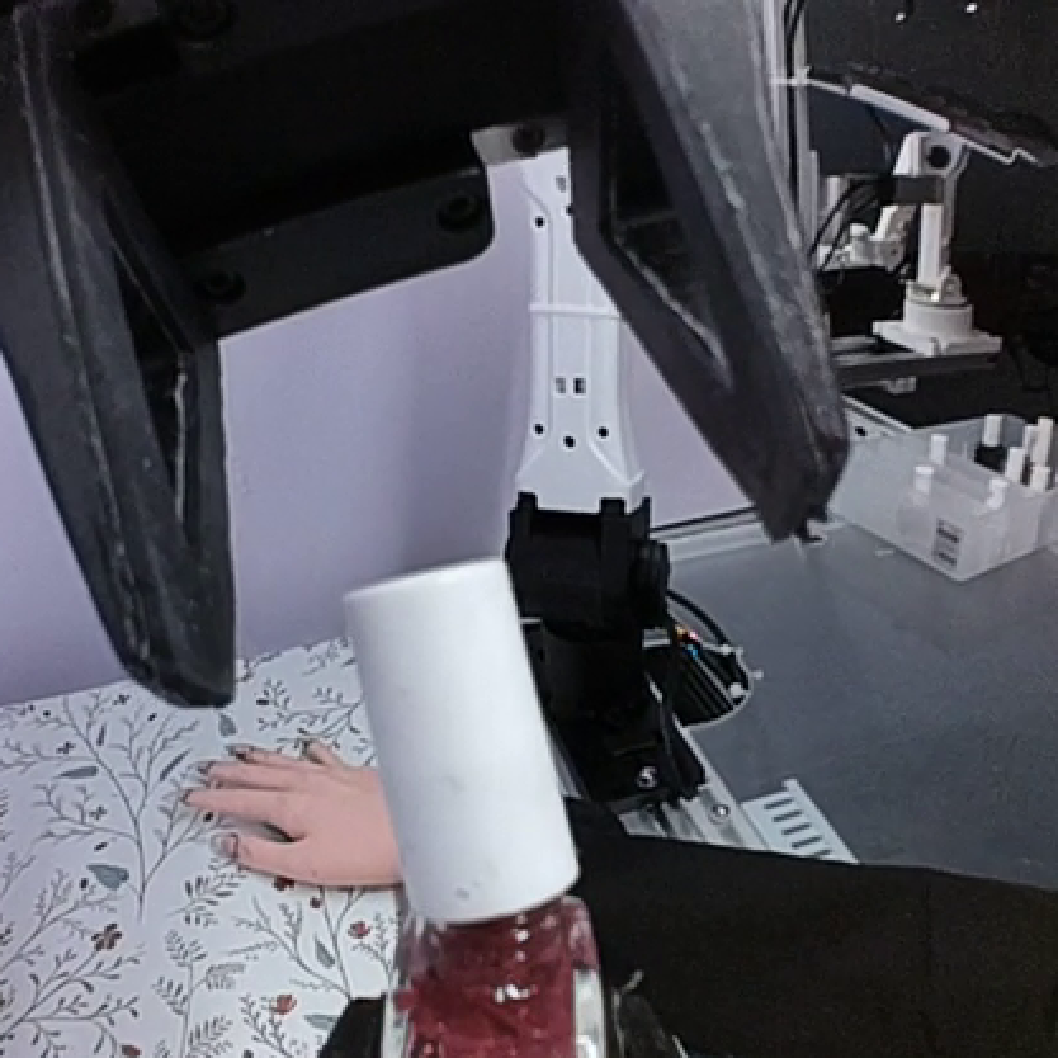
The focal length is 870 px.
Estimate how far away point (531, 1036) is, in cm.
6.9
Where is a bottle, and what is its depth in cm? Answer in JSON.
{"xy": [496, 1016], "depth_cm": 7.0}
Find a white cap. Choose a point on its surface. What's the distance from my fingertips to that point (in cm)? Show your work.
Where the fingertips would meet: at (494, 1036), depth ≈ 9.4 cm
White cap: at (457, 724), depth ≈ 7.1 cm
Forward = object depth - fingertip depth = 7.1 - 9.4 = -2.3 cm
Right of the fingertips ≈ -0.3 cm
Down from the fingertips ≈ -4.1 cm
Total distance = √(forward² + right² + down²) = √((-2.3)² + (-0.3)² + (-4.1)²) = 4.7 cm
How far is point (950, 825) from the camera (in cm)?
42.0
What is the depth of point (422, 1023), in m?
0.072
